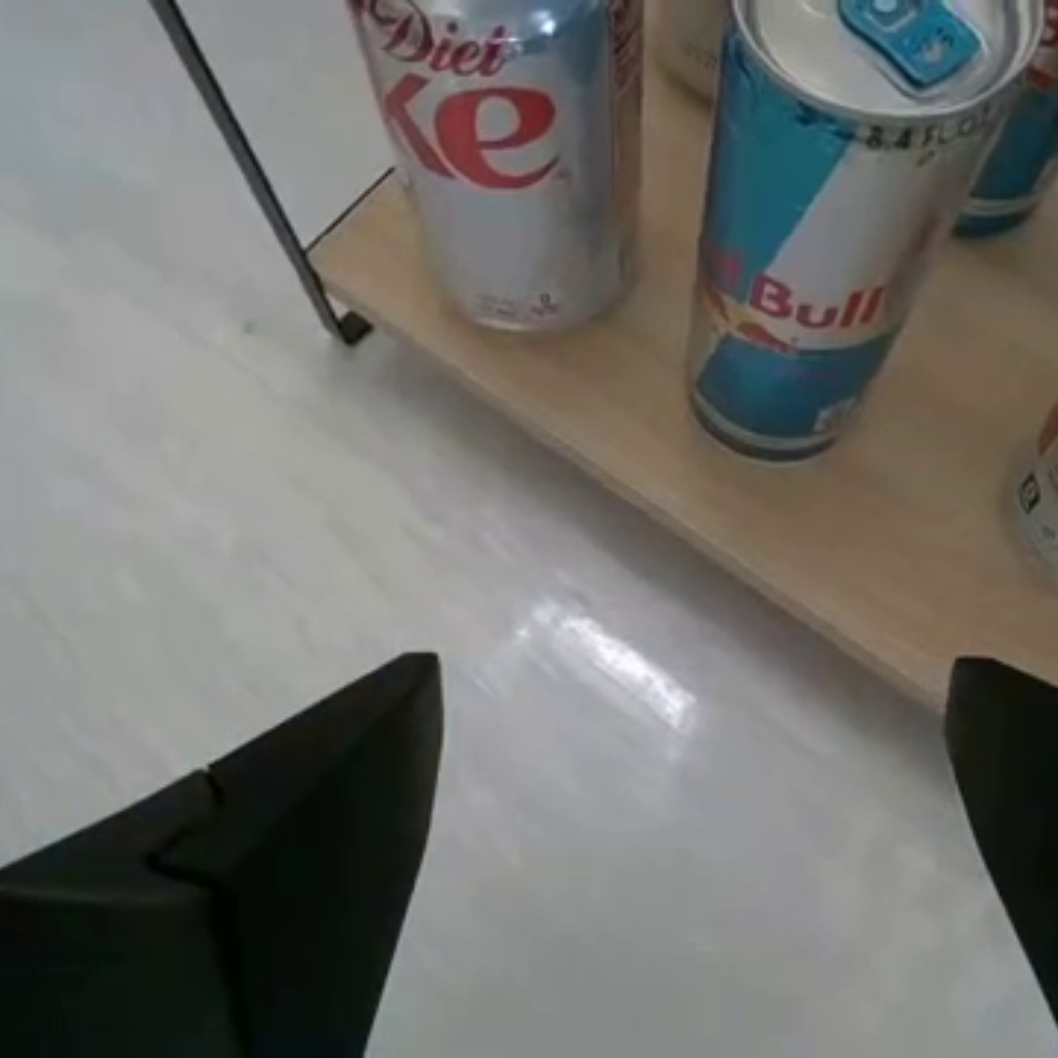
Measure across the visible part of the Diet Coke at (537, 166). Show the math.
Actual span ~ 6.1 cm
Endpoints: (398, 166), (639, 166)
Span in pixels = 639 - 398 = 241 px
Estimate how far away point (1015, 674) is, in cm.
10.0
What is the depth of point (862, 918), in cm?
26.5
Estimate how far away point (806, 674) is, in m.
0.294
